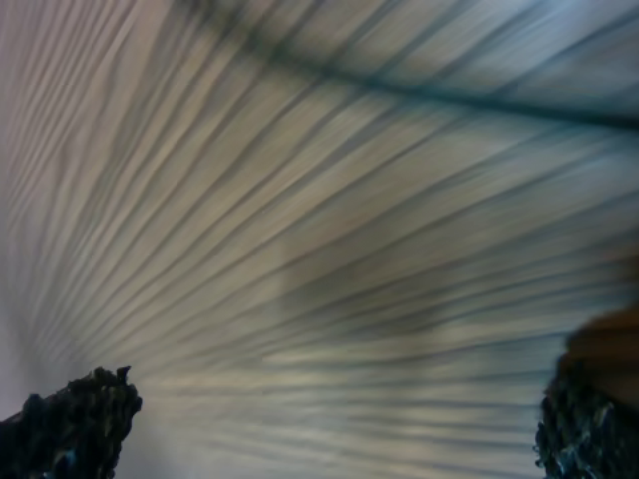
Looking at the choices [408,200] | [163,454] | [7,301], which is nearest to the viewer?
[408,200]

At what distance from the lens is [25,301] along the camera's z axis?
0.30 m

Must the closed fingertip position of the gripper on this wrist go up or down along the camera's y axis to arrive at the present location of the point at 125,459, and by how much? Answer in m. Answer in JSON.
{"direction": "down", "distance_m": 0.119}

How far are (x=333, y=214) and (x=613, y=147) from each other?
62 millimetres

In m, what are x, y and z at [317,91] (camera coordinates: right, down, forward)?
(0.000, -0.034, 0.099)

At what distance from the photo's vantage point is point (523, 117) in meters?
0.07

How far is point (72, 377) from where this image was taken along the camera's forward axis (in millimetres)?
306

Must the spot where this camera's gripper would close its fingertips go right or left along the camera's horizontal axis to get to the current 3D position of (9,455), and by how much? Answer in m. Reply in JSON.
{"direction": "left", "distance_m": 0.050}

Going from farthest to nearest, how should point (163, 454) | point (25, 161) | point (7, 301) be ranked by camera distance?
point (7, 301) → point (163, 454) → point (25, 161)

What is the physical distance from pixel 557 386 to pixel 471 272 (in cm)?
3.0

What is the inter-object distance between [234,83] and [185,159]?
0.116ft

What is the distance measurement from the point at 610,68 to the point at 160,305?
17.4 centimetres

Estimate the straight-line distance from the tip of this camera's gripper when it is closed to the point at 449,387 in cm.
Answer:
3.0

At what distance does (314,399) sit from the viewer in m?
0.14

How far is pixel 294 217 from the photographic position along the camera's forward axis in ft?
0.39

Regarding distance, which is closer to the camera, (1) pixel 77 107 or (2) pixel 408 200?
(2) pixel 408 200

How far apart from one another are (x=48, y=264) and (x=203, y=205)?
0.525ft

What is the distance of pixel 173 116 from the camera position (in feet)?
0.44

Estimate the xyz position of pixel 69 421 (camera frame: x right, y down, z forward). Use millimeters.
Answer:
(-43, 32, 77)

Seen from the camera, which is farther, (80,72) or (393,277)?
(80,72)

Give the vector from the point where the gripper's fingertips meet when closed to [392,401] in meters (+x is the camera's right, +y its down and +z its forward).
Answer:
(0.016, 0.012, 0.027)

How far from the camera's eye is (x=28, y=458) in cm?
6.8

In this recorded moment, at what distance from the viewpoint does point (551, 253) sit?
80 millimetres

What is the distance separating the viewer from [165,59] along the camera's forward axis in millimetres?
126

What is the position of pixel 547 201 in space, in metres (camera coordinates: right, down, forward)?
(0.042, -0.007, 0.077)

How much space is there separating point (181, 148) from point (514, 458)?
12.7 cm
